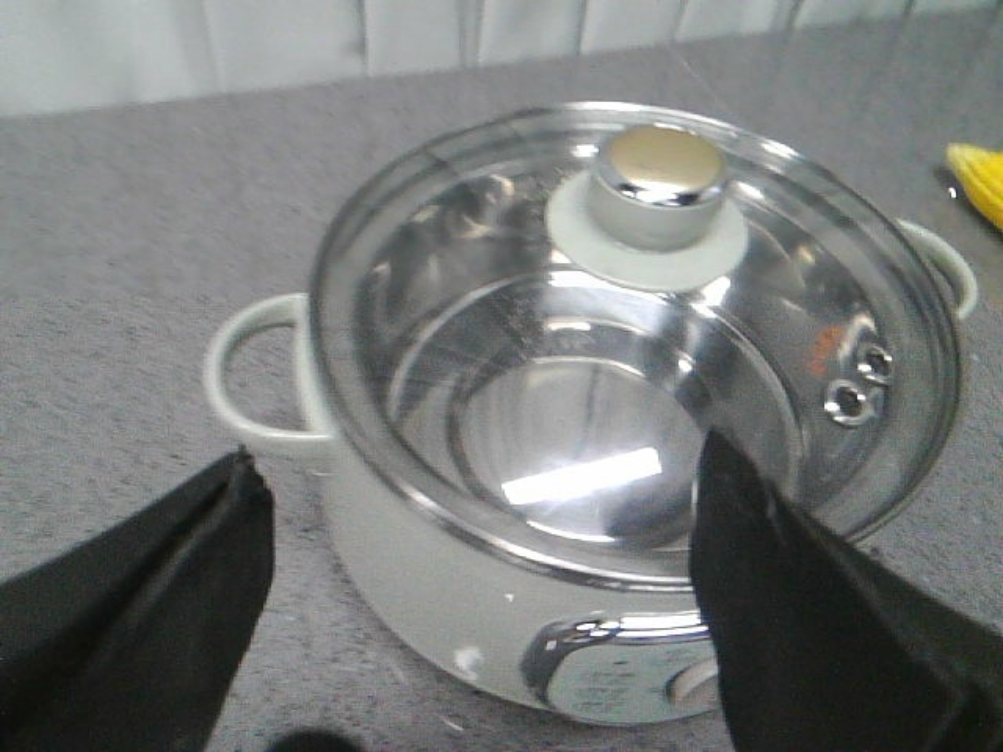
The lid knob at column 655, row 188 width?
I'd estimate 4.2cm.

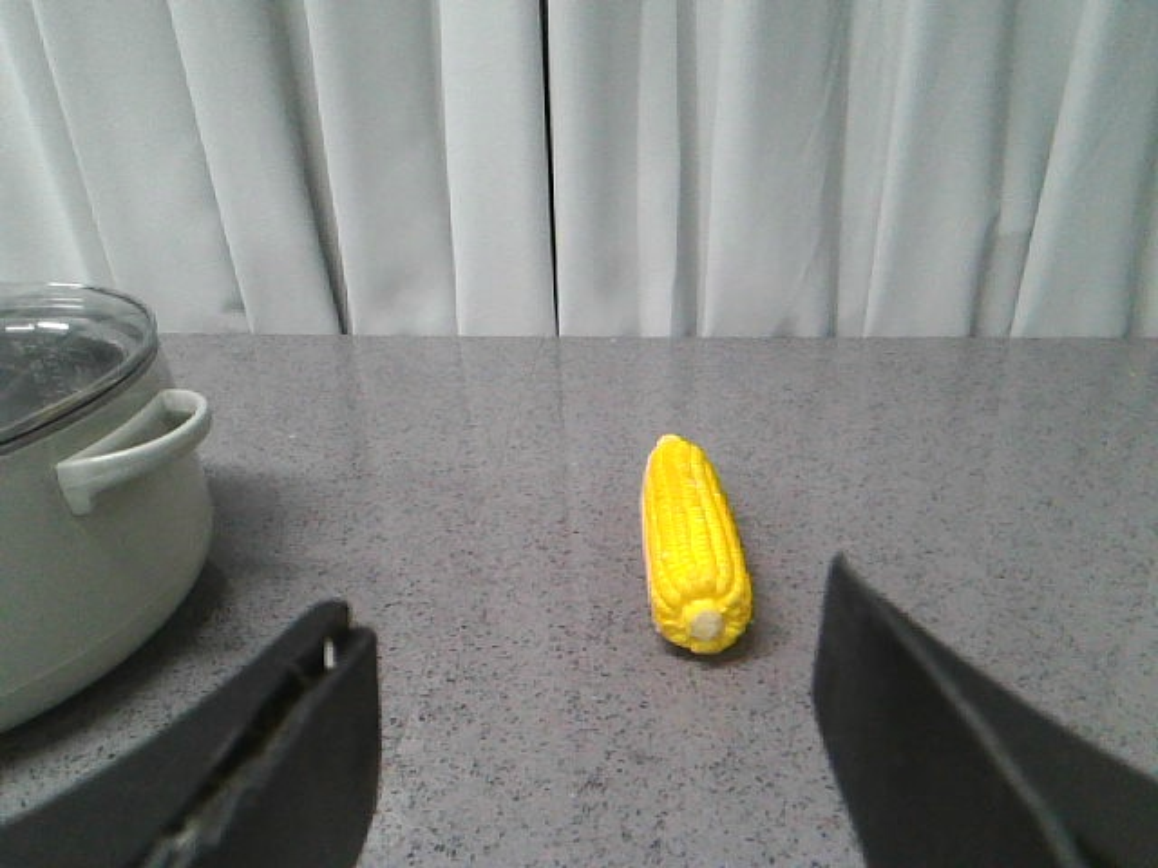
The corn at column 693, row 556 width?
I'd estimate 4.5cm.

